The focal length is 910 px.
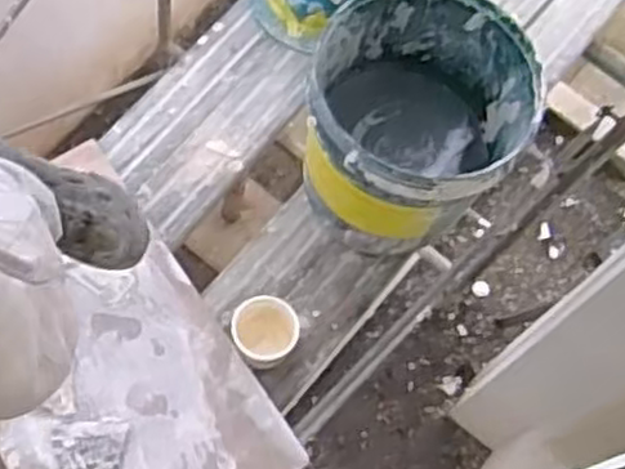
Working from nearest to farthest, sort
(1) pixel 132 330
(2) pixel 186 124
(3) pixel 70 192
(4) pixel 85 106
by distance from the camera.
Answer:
(3) pixel 70 192, (1) pixel 132 330, (2) pixel 186 124, (4) pixel 85 106

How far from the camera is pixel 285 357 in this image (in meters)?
1.36

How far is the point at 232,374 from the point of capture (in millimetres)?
1342

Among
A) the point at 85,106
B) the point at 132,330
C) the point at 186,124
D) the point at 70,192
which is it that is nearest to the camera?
the point at 70,192

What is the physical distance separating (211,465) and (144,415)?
119mm

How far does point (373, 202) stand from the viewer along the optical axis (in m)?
1.31

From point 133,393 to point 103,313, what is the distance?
127 mm

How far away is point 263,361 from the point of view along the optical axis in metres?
1.34

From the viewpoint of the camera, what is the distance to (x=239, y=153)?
4.891 feet

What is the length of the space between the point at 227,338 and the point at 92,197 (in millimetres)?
293

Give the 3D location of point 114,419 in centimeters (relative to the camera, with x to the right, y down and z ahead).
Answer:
(-28.2, 26.3, 129.6)

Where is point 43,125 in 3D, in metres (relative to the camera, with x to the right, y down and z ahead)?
(-0.839, -0.339, 2.796)

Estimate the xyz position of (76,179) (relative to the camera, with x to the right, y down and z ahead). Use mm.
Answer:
(-325, -75, 1241)

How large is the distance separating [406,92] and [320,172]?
8.47 inches

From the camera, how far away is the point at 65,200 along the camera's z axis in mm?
1219

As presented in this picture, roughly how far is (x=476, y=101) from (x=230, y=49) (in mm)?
432

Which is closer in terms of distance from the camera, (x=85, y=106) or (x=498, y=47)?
(x=498, y=47)

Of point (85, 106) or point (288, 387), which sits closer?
point (288, 387)

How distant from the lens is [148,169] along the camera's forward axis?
4.826 feet

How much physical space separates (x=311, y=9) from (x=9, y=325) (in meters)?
0.96

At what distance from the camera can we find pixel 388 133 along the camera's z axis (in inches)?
54.03

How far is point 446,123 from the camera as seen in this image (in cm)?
139.3

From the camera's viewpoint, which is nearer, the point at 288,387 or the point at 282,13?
the point at 288,387
